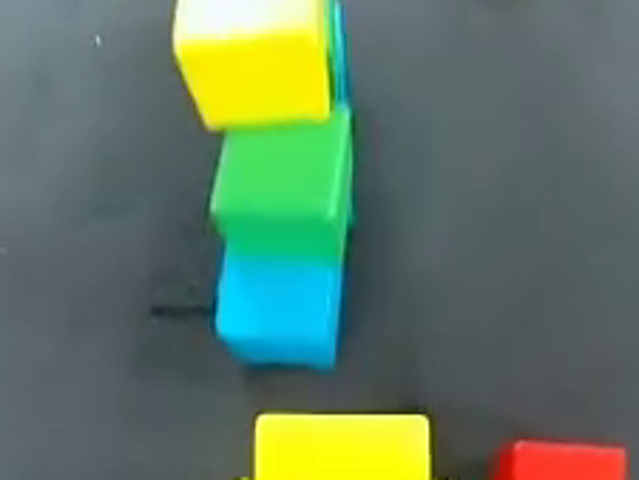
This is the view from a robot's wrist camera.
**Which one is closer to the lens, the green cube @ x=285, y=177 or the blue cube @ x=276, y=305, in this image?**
The green cube

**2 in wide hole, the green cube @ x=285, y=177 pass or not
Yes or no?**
Yes

